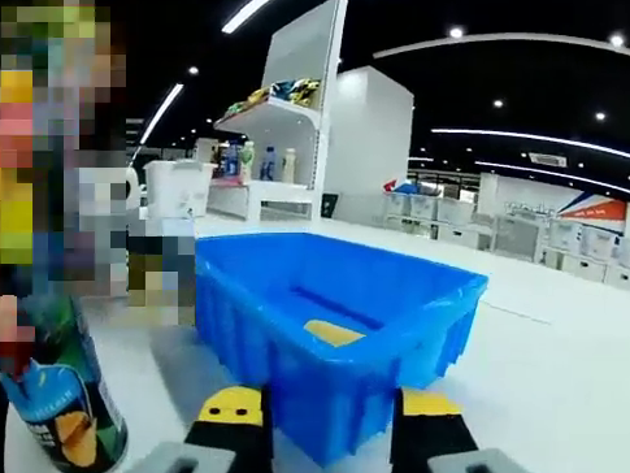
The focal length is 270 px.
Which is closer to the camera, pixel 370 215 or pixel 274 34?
pixel 274 34

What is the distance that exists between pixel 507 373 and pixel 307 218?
1.191 meters

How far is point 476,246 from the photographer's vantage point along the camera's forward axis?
2.054 meters

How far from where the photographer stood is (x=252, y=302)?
4.42 inches

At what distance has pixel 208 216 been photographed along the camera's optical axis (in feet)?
3.749

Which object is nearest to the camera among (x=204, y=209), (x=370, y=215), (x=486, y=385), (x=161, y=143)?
(x=486, y=385)

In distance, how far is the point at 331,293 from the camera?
272mm

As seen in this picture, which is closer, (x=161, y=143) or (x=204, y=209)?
(x=204, y=209)

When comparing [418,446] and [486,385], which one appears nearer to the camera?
[418,446]

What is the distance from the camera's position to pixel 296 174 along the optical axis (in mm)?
1338

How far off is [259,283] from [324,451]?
211 millimetres

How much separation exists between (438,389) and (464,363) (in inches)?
2.16

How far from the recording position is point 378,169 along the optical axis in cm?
299.5

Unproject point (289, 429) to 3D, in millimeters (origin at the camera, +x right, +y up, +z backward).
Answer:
(-14, -86, -101)

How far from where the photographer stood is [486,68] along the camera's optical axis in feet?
8.188

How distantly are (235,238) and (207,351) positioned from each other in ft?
0.372

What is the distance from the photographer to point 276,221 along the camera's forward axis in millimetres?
1114

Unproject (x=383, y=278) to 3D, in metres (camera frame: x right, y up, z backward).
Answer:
(0.059, -0.036, -0.229)

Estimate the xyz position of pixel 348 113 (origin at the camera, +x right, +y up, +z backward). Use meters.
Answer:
(0.352, 1.373, -2.819)

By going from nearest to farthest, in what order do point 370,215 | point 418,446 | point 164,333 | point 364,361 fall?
point 418,446, point 364,361, point 164,333, point 370,215

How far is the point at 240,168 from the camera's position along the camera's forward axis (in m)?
1.157

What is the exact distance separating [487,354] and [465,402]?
0.299 ft
